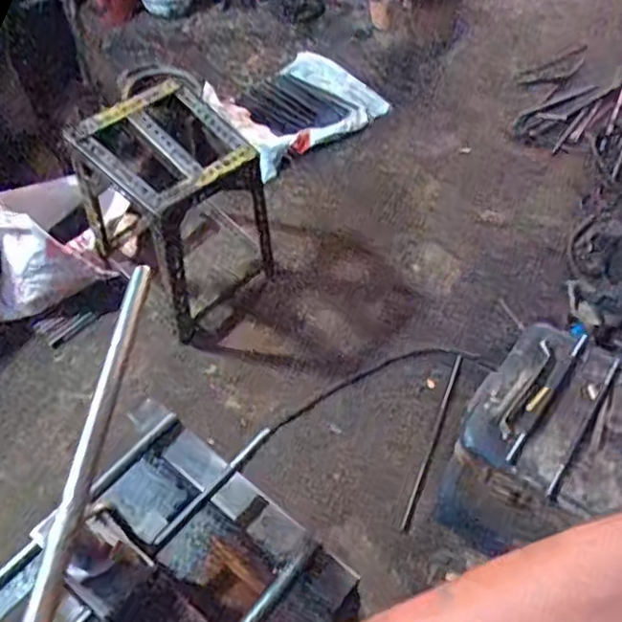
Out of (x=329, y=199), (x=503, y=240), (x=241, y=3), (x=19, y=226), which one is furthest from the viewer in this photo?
(x=241, y=3)

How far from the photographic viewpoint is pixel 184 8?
2659mm

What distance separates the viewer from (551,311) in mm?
1614

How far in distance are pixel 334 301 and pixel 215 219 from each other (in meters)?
0.393

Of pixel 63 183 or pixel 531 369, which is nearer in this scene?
pixel 531 369

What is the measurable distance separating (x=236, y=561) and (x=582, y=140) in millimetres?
1769

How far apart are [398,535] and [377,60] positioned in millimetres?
2049

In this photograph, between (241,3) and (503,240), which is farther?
(241,3)

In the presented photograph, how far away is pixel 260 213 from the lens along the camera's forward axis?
53.94 inches

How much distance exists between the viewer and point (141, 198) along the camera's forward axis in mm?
1137

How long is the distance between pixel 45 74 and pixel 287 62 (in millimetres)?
1122

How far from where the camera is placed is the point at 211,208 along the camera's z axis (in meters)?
1.725

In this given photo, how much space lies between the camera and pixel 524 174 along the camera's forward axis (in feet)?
6.792

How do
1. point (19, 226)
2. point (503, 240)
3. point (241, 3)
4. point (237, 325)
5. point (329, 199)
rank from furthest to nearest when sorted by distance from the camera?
point (241, 3) → point (329, 199) → point (503, 240) → point (237, 325) → point (19, 226)

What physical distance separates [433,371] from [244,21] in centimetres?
180.8

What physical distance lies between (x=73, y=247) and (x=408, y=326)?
0.854 meters

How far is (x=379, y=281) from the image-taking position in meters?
1.689

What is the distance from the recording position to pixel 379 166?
2.218m

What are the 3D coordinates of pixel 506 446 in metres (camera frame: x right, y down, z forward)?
(0.314, 0.218, 1.041)

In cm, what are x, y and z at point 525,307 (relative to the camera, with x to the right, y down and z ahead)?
(53.9, -0.8, 162.7)

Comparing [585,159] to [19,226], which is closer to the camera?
[19,226]

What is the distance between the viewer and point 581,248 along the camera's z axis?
5.536 feet

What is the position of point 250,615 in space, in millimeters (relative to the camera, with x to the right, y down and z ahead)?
(-55, 276, 586)
